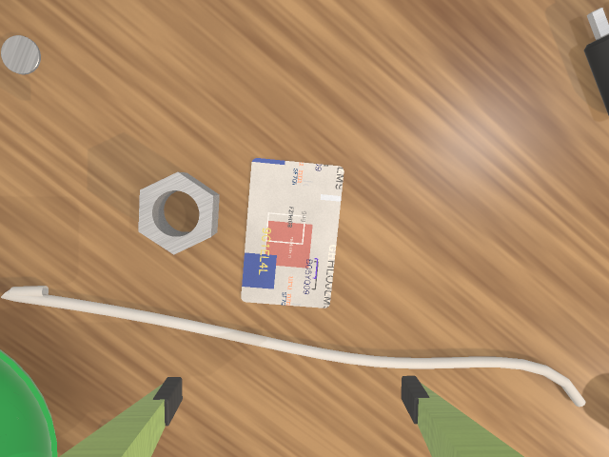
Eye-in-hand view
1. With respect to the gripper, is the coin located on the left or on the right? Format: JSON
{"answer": "left"}
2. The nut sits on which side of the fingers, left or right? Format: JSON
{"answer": "left"}
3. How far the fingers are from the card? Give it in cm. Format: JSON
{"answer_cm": 11.1}
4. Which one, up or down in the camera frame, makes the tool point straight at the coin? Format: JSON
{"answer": "up"}
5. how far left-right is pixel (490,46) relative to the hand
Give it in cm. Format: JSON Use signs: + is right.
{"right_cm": 11.4}
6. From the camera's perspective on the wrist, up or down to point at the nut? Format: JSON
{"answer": "up"}
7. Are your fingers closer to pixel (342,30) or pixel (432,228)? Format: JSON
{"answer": "pixel (432,228)"}
